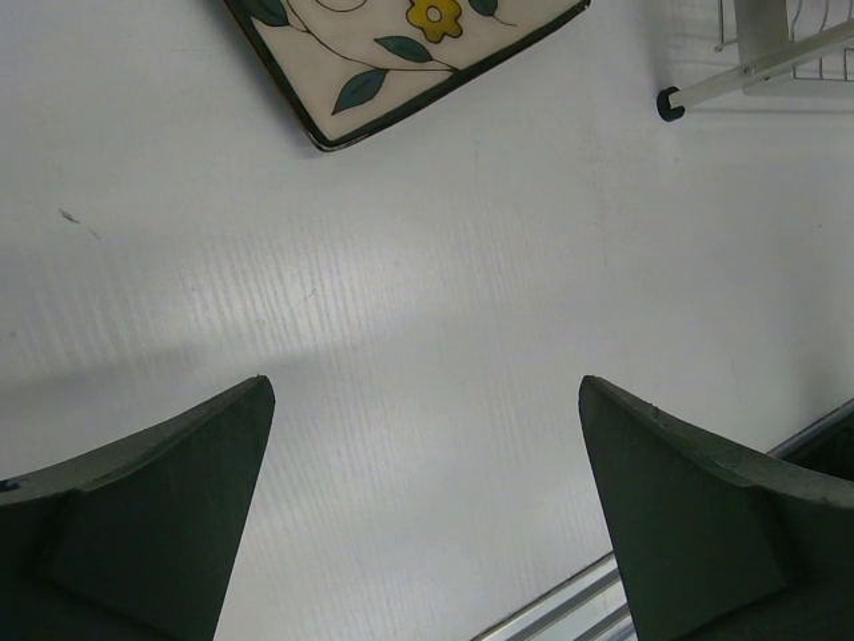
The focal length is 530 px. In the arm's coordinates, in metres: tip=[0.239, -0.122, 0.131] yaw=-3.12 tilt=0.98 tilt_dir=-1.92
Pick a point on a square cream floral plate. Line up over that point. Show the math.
Square cream floral plate: pixel (356, 66)
Going straight down, the gripper lands at: (310, 363)
Offset right in the image ≈ 0.018 m
Offset up in the image ≈ 0.144 m
Image right, in the arm's axes = (cos(yaw), sin(yaw)) = (cos(-3.12), sin(-3.12)) = (-1.000, -0.022)
Image up, in the arm's axes = (-sin(yaw), cos(yaw)) = (0.022, -1.000)
Move = offset right × image right + offset up × image up = 0.018 × (-1.000, -0.022) + 0.144 × (0.022, -1.000) = (-0.015, -0.144) m
New position = tip + move = (0.239, -0.122) + (-0.015, -0.144) = (0.224, -0.266) m
Length of the move = √((-0.015)² + (-0.144)²) = 0.145 m
Lined up already (within 0.02 m)? 0.145 ≥ 0.02, so no
